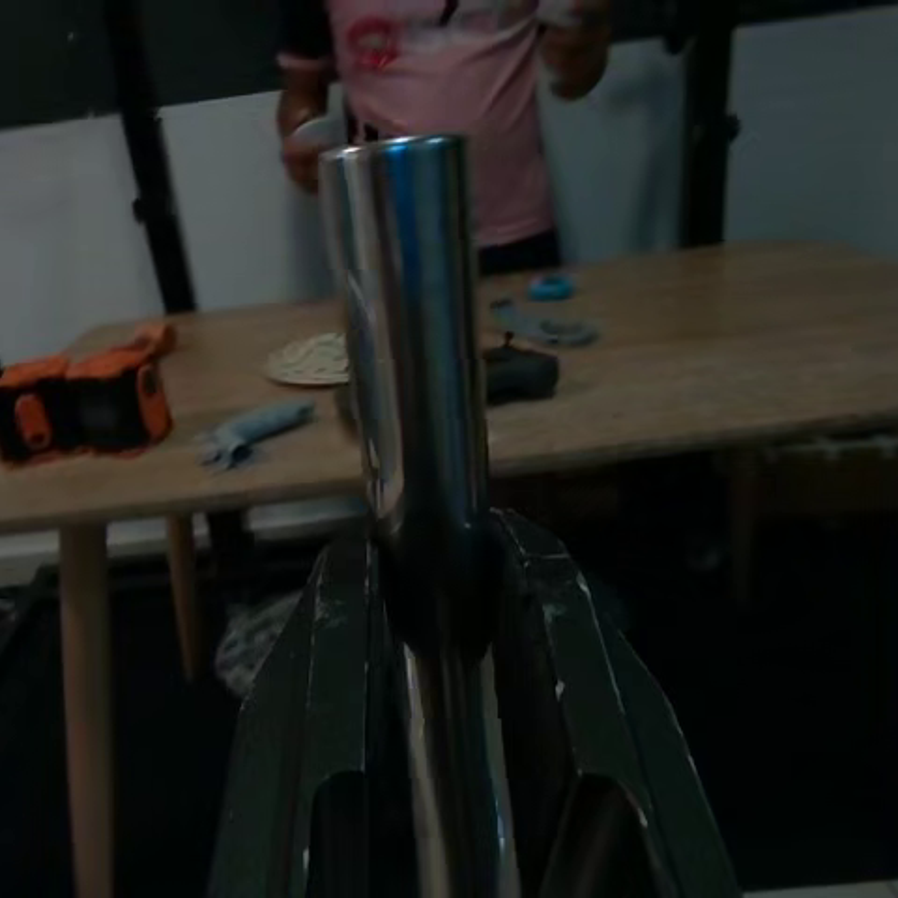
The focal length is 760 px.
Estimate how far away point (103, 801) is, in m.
0.787
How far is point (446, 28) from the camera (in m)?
0.942
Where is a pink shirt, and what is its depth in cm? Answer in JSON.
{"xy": [418, 75], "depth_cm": 97.3}
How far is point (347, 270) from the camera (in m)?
0.086
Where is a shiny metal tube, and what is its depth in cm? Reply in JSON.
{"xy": [397, 195], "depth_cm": 8.0}
